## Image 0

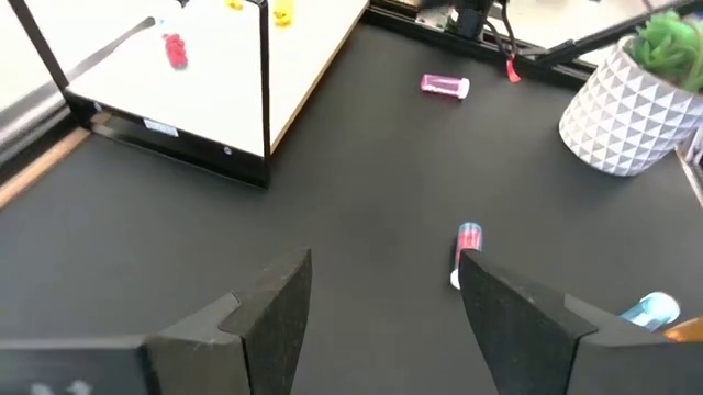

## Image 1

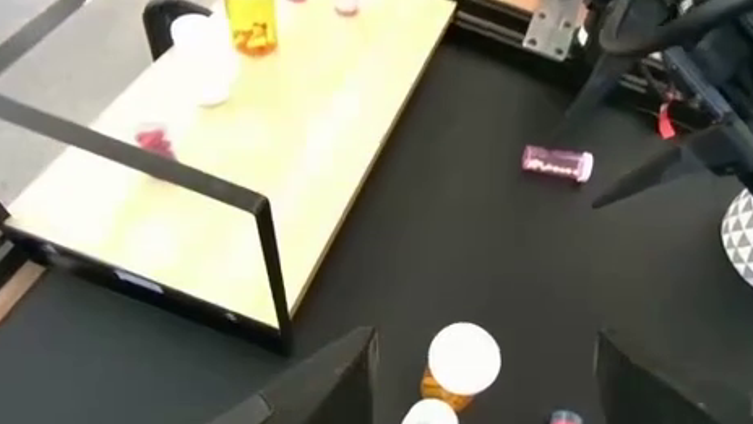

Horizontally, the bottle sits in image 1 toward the left.
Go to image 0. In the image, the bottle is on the right.
